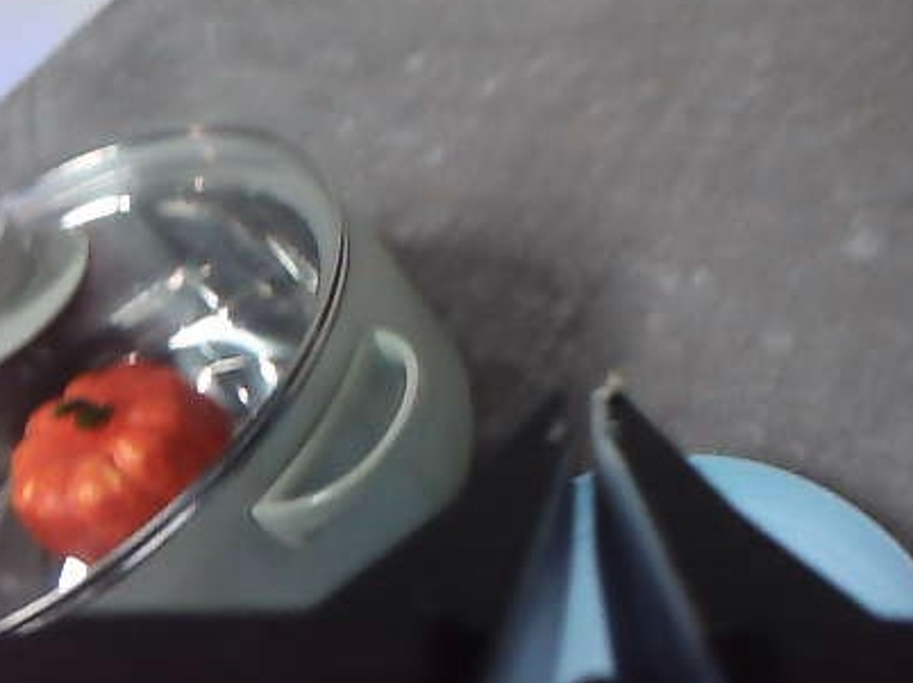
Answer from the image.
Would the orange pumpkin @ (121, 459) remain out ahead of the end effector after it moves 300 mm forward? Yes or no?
No.

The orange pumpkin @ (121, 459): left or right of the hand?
left

